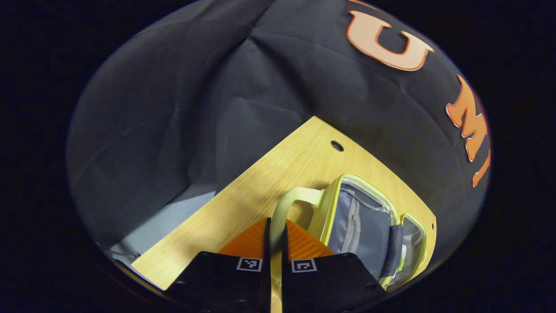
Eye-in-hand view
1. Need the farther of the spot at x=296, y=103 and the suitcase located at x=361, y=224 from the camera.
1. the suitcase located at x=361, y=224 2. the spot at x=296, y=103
2. the spot at x=296, y=103
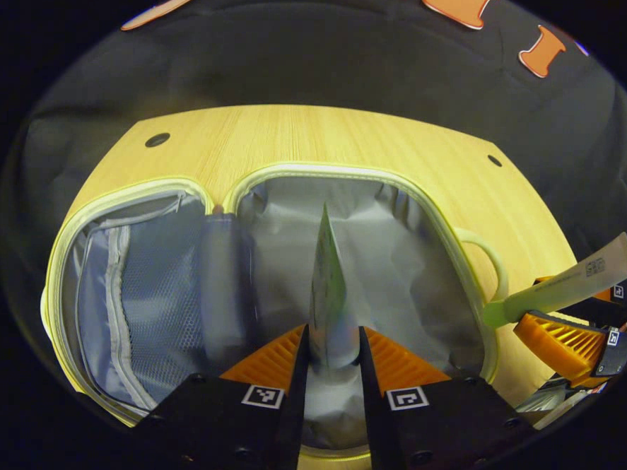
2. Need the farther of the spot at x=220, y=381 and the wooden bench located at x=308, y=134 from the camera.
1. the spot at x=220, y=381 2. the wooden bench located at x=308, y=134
2. the wooden bench located at x=308, y=134
